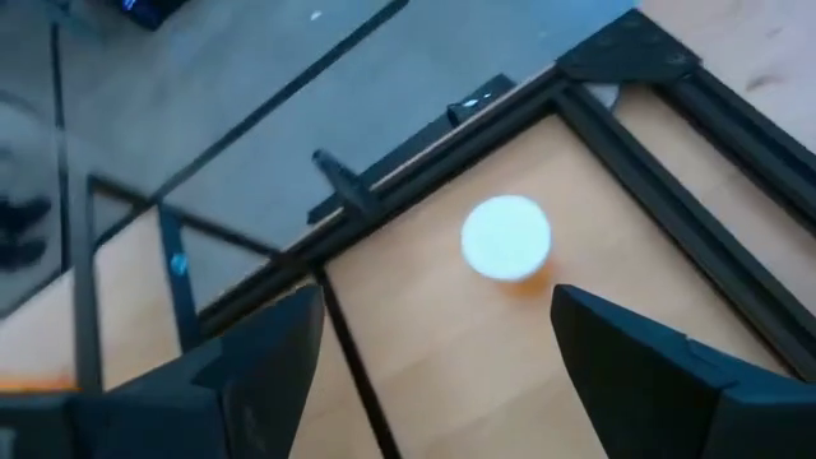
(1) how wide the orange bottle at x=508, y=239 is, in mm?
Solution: about 45mm
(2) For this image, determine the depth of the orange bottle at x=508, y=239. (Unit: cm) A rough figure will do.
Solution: about 21cm
